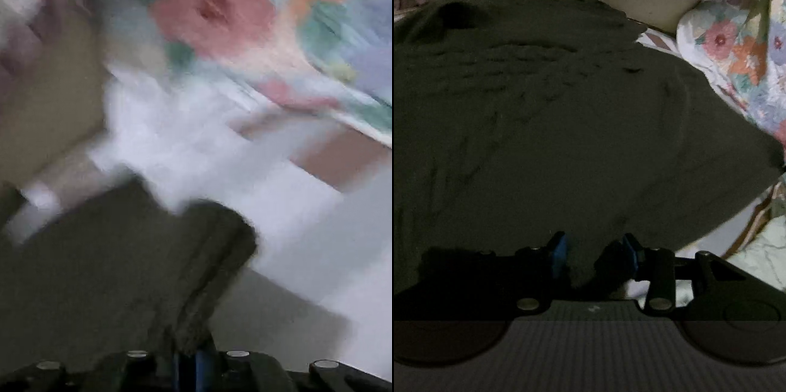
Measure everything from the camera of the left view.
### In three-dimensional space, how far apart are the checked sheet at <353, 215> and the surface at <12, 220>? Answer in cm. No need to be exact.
Around 38 centimetres

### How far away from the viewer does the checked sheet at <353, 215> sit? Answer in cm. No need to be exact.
Around 25 centimetres

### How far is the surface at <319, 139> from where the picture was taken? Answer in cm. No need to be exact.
Around 33 centimetres

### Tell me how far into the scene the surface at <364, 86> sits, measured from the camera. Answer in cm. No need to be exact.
Around 33 centimetres

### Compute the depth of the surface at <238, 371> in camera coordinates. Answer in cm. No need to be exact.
Around 9 centimetres

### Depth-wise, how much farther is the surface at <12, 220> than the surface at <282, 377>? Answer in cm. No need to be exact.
Around 36 centimetres

